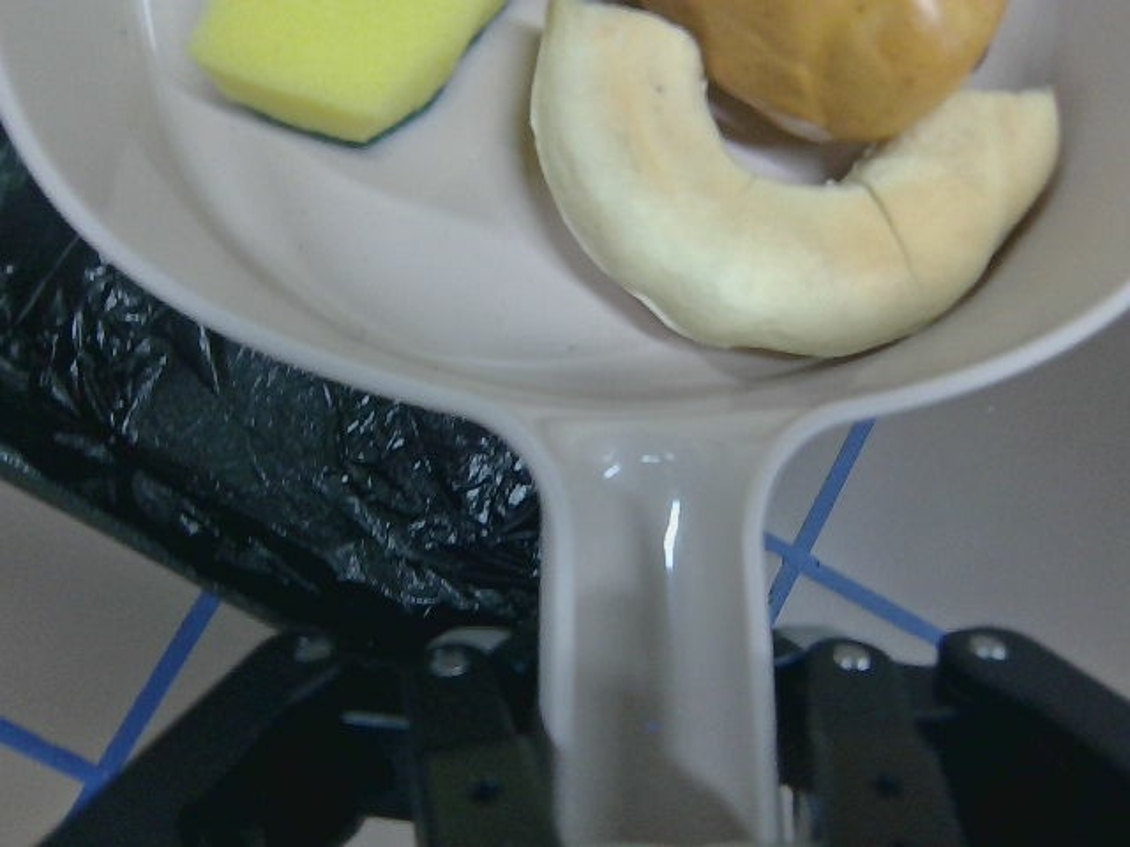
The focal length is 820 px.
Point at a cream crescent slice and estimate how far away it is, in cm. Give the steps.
Location: (744, 232)
Endpoints: (536, 151), (1001, 242)
Size in pixels = sqrt((1001 - 536)**2 + (242 - 151)**2) = 474 px
Physical size ~ 9.2 cm
Depth = focal length * physical size / size in pixels = 820 * 9.2 / 474 = 15.9 cm
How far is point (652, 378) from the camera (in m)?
0.165
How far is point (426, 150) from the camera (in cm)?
17.7
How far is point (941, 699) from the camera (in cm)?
10.4
